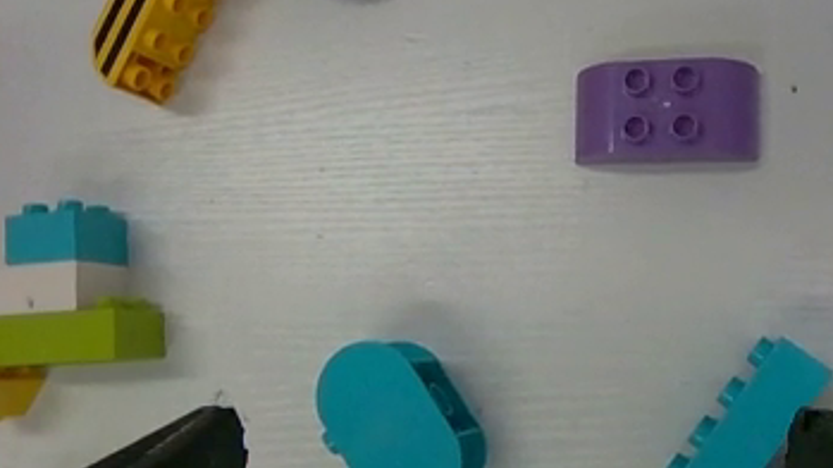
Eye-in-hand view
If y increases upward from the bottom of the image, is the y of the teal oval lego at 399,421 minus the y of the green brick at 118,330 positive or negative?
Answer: negative
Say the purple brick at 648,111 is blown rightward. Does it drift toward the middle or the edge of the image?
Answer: the edge
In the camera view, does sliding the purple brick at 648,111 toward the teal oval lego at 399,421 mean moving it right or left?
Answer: left
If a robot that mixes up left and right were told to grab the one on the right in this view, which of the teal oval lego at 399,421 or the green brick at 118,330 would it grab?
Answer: the green brick
